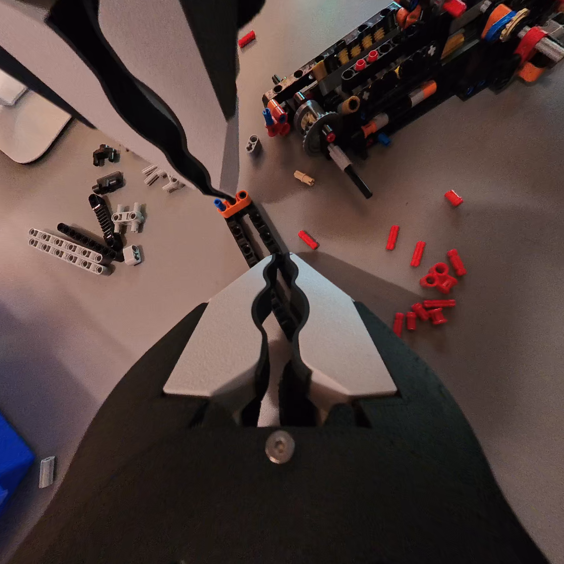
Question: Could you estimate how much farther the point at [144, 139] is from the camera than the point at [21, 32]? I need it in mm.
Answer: Roughly 32 mm.

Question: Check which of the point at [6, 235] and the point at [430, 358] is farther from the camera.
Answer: The point at [6, 235].

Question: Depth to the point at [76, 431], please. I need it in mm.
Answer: Roughly 171 mm.

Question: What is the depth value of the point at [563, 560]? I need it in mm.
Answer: Roughly 107 mm.

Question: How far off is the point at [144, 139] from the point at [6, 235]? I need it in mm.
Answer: Roughly 237 mm.

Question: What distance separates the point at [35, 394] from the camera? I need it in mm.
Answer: Roughly 184 mm.

